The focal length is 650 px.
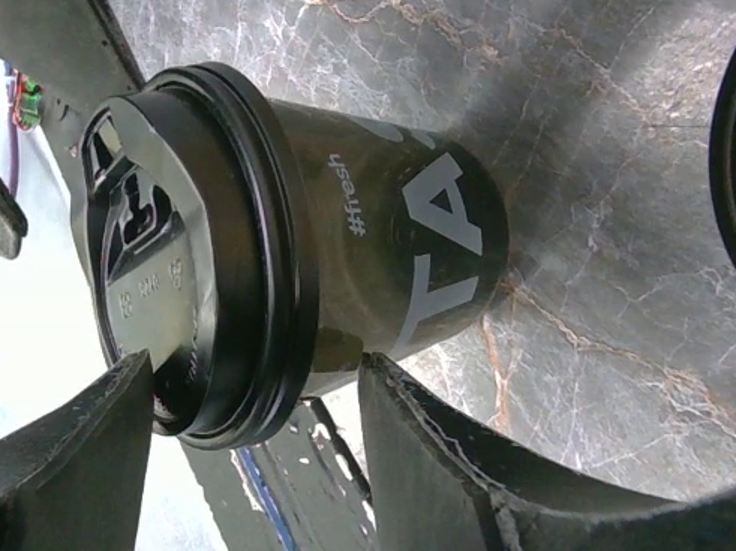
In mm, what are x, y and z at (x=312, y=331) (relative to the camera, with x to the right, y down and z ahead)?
(-11, 11, 125)

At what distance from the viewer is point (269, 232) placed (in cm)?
12.0

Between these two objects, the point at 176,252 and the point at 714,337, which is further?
the point at 714,337

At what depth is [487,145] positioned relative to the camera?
0.202 metres

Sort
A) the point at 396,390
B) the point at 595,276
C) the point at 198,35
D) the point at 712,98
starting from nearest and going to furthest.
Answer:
the point at 396,390, the point at 712,98, the point at 595,276, the point at 198,35

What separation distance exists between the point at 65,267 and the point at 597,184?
0.390 meters

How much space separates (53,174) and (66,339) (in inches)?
4.94

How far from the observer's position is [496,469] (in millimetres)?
84

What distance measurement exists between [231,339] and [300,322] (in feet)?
0.045

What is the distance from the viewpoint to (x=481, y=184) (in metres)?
0.193

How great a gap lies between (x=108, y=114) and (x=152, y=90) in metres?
0.011

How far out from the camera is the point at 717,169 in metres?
0.132

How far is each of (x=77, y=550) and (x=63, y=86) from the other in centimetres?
13.9

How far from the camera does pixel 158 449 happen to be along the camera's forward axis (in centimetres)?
37.6

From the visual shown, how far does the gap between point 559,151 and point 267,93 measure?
0.133 meters

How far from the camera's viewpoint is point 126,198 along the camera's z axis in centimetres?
14.2

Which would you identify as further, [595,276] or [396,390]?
[595,276]

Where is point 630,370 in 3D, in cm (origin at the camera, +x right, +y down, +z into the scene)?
(6.7, 2.5, 18.0)

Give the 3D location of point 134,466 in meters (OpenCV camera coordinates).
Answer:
(-0.046, 0.037, 0.120)

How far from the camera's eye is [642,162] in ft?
0.568

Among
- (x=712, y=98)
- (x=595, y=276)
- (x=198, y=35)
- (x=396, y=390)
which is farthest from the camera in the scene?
(x=198, y=35)

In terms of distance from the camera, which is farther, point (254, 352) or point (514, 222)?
point (514, 222)

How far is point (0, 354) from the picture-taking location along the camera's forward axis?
2.004 ft
